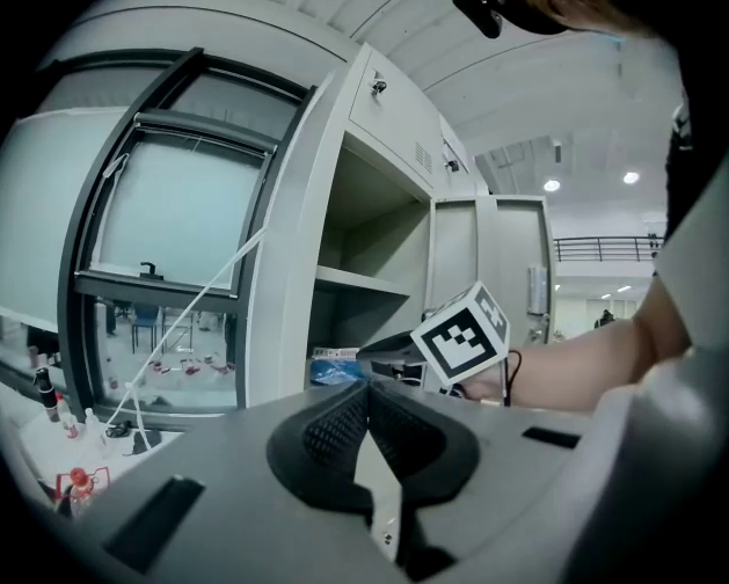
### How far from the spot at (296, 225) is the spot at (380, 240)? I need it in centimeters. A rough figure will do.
36cm.

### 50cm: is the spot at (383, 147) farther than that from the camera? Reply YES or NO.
NO.

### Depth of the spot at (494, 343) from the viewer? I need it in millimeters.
124mm.

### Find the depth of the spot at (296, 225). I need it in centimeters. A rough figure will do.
19cm.

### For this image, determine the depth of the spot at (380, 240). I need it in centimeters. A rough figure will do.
52cm.

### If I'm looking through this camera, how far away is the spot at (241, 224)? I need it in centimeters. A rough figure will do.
73cm.

